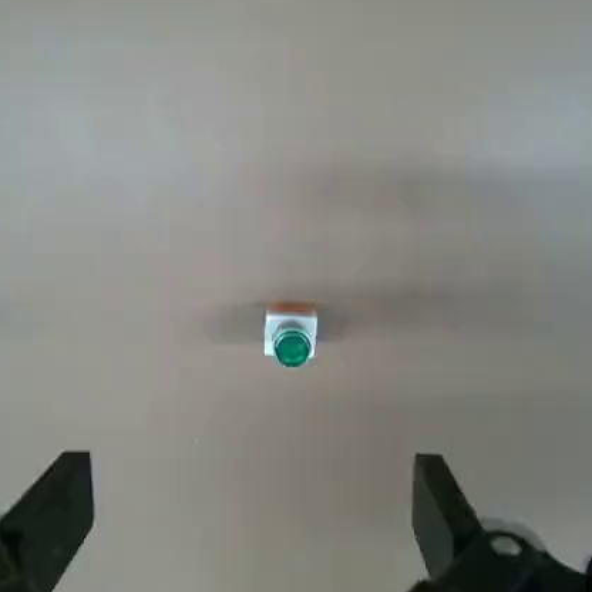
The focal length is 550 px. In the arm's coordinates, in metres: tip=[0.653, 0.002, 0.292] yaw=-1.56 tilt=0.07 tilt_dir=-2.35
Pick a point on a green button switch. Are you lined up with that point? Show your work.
Green button switch: at (291, 340)
Where the gripper would land: (264, 285)
Gap right in the picture ≈ 0.018 m
Gap up in the picture ≈ -0.026 m
Picture right, in the arm's axes = (cos(yaw), sin(yaw)) = (cos(-1.56), sin(-1.56)) = (0.011, -1.000)
Picture up, in the arm's axes = (-sin(yaw), cos(yaw)) = (1.000, 0.011)
Move = gap right · picture right + gap up · picture up = 0.018 · (0.011, -1.000) + (-0.026) · (1.000, 0.011) = (-0.026, -0.018) m
New position = tip + move = (0.653, 0.002) + (-0.026, -0.018) = (0.627, -0.016) m
Length of the move = √((-0.026)² + (-0.018)²) = 0.032 m
Lined up (within 0.02 m)? 0.032 ≥ 0.02, so no
